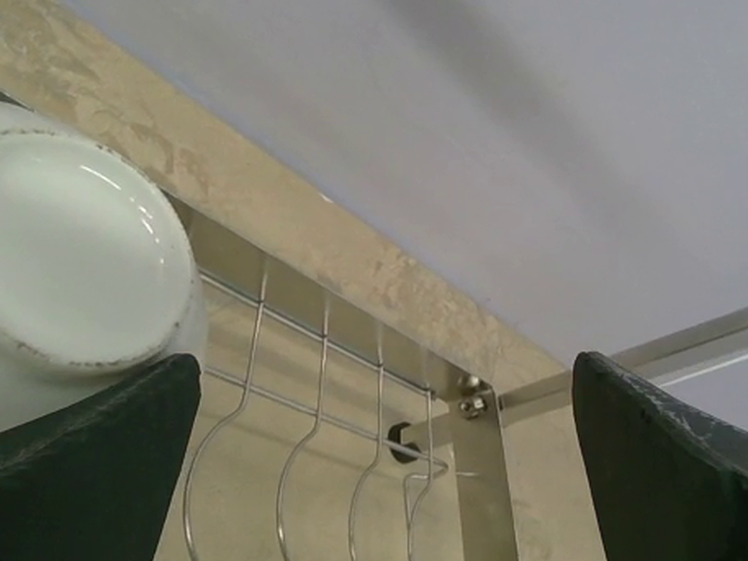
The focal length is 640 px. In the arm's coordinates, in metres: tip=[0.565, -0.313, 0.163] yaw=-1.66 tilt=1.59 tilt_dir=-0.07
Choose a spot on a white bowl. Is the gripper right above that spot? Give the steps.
White bowl: pixel (40, 255)
Spot straight below the gripper: (55, 522)
Gap right in the image ≈ -0.069 m
Gap up in the image ≈ -0.002 m
Image right, in the arm's axes = (cos(yaw), sin(yaw)) = (cos(-1.66), sin(-1.66)) = (-0.089, -0.996)
Image up, in the arm's axes = (-sin(yaw), cos(yaw)) = (0.996, -0.089)
Move = gap right × image right + gap up × image up = -0.069 × (-0.089, -0.996) + (-0.002) × (0.996, -0.089) = (0.004, 0.069) m
Target = tip + move = (0.565, -0.313) + (0.004, 0.069) = (0.569, -0.244) m
Length of the move = √(0.004² + 0.069²) = 0.069 m
Lined up (within 0.02 m)? 0.069 ≥ 0.02, so no
